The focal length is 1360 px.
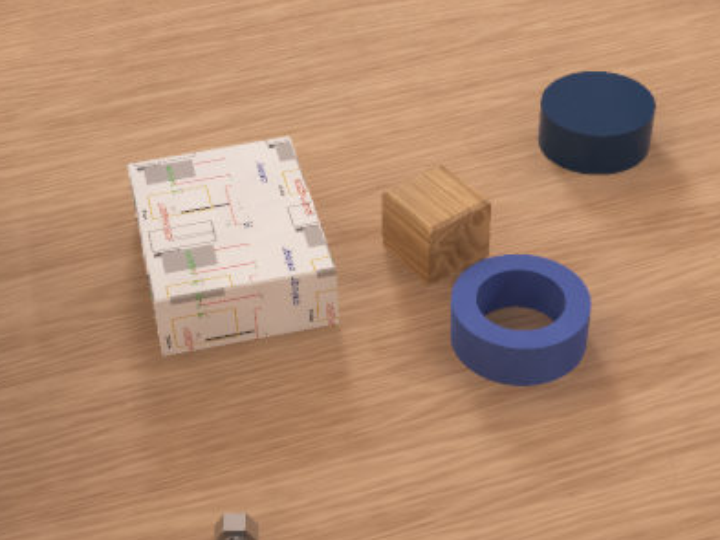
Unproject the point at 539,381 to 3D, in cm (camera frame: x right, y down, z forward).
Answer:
(6.4, 4.0, 49.2)

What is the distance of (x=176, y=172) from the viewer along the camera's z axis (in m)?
0.543

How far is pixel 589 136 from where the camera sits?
0.568 metres

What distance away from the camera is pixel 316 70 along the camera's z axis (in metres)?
0.645

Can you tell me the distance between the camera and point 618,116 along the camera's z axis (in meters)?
0.577

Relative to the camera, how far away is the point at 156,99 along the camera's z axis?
0.631 m

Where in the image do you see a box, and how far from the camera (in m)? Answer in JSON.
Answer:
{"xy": [231, 246], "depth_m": 0.509}

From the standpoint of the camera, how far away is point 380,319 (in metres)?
0.519

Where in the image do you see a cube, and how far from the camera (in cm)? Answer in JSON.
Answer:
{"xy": [436, 224], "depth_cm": 51.4}

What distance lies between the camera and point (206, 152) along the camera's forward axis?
1.811ft

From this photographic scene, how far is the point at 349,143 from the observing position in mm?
602
